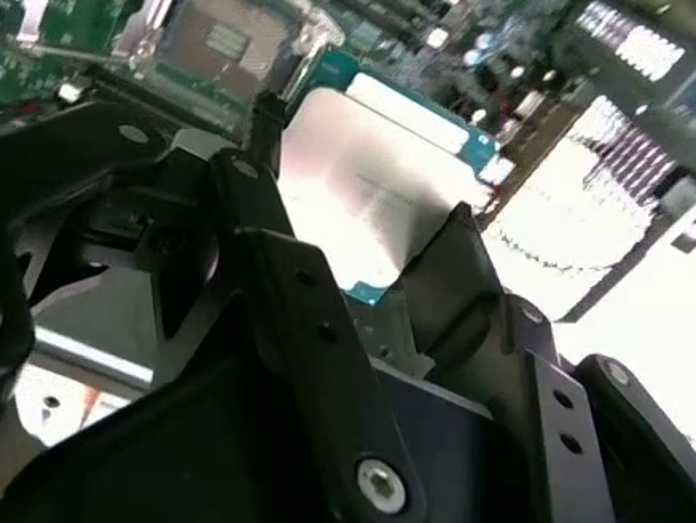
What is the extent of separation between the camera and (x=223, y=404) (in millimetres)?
76

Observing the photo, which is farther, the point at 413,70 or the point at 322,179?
the point at 413,70

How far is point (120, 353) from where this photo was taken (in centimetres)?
23.0

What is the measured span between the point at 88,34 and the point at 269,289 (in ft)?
0.903

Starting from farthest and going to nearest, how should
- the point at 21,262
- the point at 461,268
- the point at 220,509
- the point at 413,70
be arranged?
the point at 413,70 → the point at 461,268 → the point at 21,262 → the point at 220,509

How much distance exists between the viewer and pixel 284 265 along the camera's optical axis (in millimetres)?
90

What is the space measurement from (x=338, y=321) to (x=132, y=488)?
3.5cm

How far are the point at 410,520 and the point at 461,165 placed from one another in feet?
0.325

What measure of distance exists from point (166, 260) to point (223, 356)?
3.5 centimetres

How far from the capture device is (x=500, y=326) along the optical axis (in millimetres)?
123

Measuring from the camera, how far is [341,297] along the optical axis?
92mm

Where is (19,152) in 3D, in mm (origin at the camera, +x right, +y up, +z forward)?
(-49, 16, 90)

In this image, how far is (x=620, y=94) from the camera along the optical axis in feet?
0.925

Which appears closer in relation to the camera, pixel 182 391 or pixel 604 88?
pixel 182 391

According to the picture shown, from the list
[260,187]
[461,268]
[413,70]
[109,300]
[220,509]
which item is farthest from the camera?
[413,70]

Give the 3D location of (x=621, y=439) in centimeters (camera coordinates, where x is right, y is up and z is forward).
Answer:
(4.6, -3.0, 11.2)

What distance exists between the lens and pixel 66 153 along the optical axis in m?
0.094

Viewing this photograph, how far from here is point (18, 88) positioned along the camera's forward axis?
31.5 cm

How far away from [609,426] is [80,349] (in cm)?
17.9

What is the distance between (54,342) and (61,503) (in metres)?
0.181

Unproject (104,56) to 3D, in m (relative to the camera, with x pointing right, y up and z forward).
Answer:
(-0.119, 0.100, 0.293)

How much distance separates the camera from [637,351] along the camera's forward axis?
51.5 centimetres

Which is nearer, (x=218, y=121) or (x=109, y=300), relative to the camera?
(x=109, y=300)
